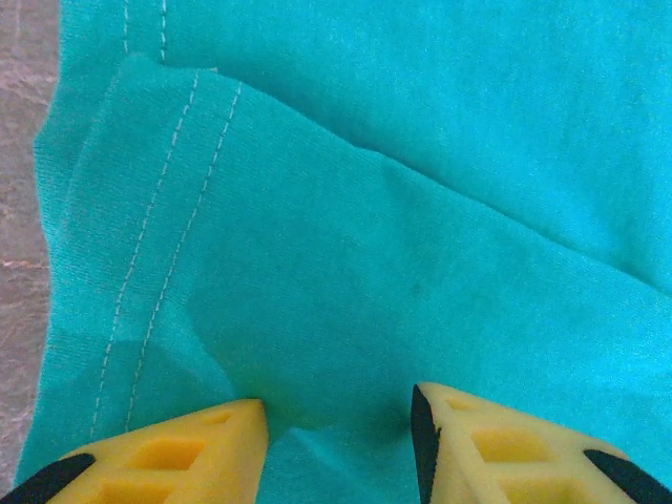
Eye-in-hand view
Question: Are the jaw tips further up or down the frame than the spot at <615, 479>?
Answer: up

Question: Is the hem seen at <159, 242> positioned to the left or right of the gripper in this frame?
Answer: left

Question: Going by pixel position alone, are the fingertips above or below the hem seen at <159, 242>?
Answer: below

